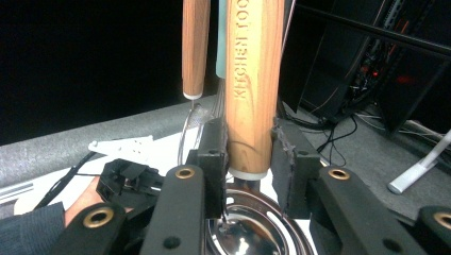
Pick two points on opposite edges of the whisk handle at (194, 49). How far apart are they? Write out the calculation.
Physical size ≈ 1.7 cm
Edge pixels: (181, 49), (206, 50)
Size in pixels = √((206 − 181)² + (50 − 49)²) = 25 px
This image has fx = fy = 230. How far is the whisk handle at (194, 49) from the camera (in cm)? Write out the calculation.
Depth = focal length × physical size ÷ size in pixels = 230 × 1.7 ÷ 25 = 15.6 cm
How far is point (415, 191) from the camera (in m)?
1.30
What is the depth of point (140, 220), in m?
0.07
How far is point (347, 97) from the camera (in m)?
1.60
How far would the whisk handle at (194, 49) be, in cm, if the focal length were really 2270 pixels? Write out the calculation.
Depth = focal length × physical size ÷ size in pixels = 2270 × 1.7 ÷ 25 = 154.4 cm
